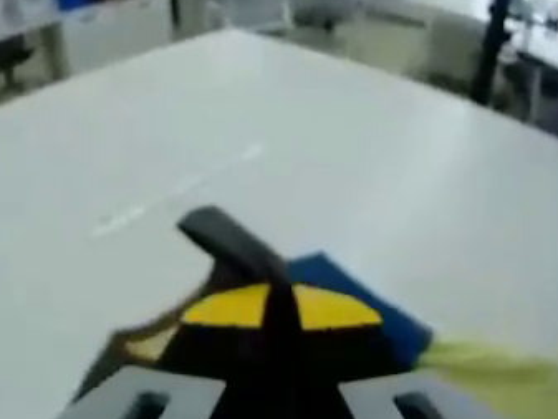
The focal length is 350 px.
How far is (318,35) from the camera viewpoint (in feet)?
10.757

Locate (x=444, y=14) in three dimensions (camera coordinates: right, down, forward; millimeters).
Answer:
(995, -1102, 1671)

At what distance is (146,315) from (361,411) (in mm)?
304

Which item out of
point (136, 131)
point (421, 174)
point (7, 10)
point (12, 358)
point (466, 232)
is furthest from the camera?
point (7, 10)

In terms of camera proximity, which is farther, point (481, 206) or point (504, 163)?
point (504, 163)

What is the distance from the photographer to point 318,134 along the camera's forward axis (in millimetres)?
573

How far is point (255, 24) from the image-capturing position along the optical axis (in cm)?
211.2

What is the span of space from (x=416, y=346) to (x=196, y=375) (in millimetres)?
265

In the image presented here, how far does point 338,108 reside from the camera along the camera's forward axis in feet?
2.117

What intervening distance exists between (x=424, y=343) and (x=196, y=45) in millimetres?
966

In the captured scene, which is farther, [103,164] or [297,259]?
[103,164]

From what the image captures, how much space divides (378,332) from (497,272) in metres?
0.351

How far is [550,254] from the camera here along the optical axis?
36.1cm

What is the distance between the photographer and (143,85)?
2.363 feet

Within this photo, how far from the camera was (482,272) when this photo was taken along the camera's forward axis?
0.355 metres

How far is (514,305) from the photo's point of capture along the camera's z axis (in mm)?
316

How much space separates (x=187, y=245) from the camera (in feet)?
1.287

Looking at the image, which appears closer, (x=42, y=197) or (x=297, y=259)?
(x=297, y=259)

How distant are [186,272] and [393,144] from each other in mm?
382

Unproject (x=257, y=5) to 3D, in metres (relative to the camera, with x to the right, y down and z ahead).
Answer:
(-0.148, -1.369, 2.098)

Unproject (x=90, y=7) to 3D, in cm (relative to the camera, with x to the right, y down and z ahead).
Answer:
(-117.1, -117.0, 165.6)

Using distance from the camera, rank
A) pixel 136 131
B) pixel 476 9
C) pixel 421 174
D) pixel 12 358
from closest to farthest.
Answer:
pixel 12 358 < pixel 421 174 < pixel 136 131 < pixel 476 9

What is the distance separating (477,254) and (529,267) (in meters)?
0.075
